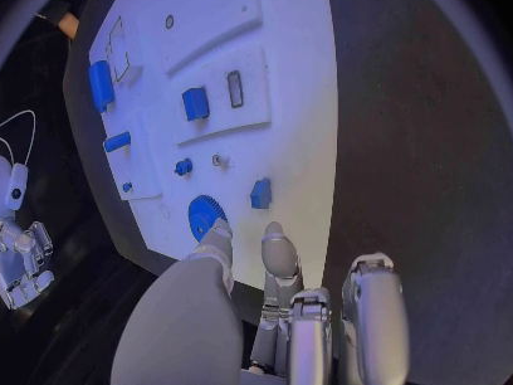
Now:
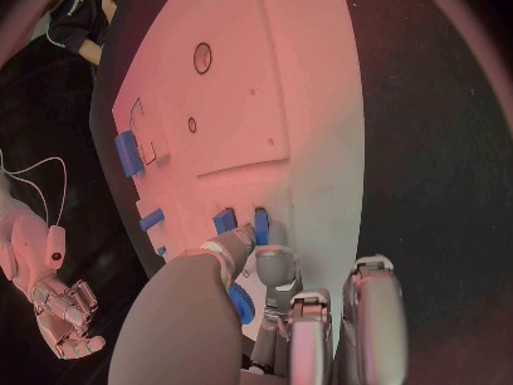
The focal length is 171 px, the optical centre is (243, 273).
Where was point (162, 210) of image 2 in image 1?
[130, 132]
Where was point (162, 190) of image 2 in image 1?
[131, 112]
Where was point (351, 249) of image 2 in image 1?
[334, 103]
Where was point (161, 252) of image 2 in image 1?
[126, 189]
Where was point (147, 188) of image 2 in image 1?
[116, 119]
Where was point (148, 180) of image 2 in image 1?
[118, 109]
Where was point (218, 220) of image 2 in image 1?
[188, 93]
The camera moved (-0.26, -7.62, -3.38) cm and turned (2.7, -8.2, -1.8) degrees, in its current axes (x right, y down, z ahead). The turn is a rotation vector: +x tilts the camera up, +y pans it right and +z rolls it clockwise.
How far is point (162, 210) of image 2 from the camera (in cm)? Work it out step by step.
Same point in image 1: (130, 132)
Lens distortion: too large to triangulate
Estimated depth ≈ 25.1 cm
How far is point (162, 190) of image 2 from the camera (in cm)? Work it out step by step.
Same point in image 1: (131, 112)
Lens distortion: too large to triangulate
Estimated depth ≈ 22.8 cm
